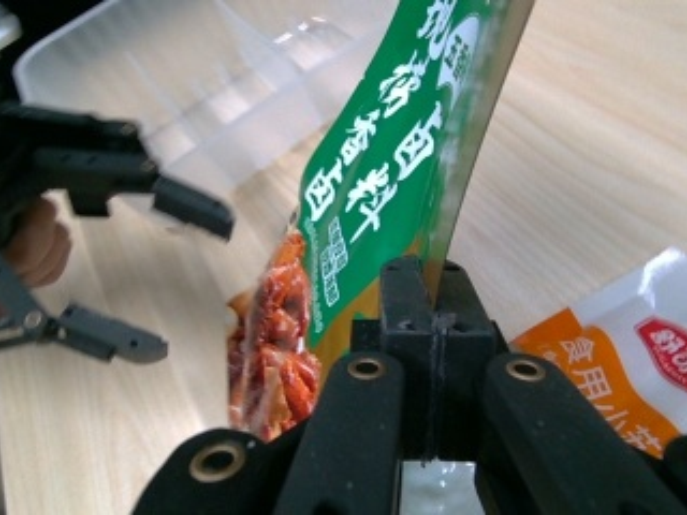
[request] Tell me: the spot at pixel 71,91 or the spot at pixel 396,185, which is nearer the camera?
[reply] spot at pixel 396,185
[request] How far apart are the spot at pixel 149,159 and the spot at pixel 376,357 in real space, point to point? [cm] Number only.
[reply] 19.0
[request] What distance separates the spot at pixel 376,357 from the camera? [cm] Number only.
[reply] 7.3
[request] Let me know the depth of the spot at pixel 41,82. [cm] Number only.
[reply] 32.8
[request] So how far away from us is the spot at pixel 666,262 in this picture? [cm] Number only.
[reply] 21.2
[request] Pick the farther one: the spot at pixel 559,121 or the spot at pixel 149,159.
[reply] spot at pixel 559,121
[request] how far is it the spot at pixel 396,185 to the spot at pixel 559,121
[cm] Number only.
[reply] 19.4
